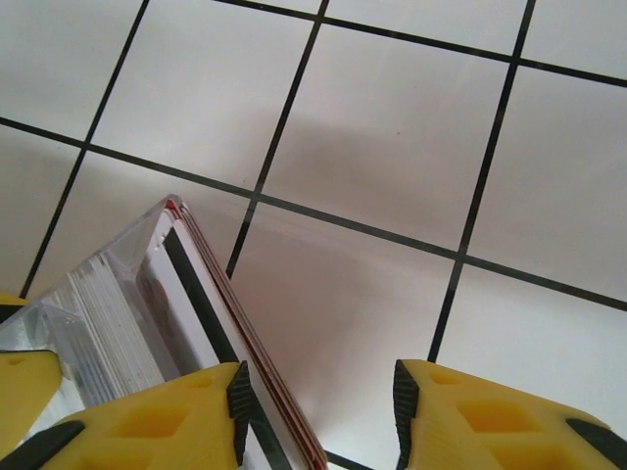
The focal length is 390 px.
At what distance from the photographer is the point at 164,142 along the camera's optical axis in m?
0.200

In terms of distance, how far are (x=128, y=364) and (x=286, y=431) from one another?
0.055m

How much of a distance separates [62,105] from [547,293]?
0.263 metres

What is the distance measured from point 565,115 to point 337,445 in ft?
0.597

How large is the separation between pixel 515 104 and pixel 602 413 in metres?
0.139

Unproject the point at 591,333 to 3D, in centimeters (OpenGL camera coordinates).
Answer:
(11.8, -4.0, -16.2)

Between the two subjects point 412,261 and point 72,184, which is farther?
point 72,184

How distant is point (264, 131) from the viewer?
195 millimetres

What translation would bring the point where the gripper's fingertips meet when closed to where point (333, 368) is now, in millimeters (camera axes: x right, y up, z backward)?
(7, -23, -79)

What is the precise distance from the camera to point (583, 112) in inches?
6.98

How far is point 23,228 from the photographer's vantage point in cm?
20.2

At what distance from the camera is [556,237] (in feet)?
0.558

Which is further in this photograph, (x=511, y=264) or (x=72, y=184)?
(x=72, y=184)

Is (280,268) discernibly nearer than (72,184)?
Yes

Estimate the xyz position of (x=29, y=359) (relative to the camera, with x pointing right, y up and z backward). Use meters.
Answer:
(-0.098, -0.042, -0.133)

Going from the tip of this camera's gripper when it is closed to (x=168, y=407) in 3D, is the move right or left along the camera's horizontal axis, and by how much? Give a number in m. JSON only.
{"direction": "left", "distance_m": 0.029}

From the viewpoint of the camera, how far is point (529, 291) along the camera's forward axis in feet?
0.550

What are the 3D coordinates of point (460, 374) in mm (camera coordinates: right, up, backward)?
(30, -28, -79)

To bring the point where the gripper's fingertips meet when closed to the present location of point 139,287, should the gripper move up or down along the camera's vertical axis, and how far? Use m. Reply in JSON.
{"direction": "up", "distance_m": 0.019}

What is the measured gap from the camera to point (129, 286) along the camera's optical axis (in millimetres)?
124

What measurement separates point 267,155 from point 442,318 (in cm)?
11.3

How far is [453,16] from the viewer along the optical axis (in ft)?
0.631

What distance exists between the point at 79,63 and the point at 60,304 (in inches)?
6.06

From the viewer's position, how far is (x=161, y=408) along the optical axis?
7.1cm

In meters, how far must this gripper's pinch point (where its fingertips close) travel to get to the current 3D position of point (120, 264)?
0.077
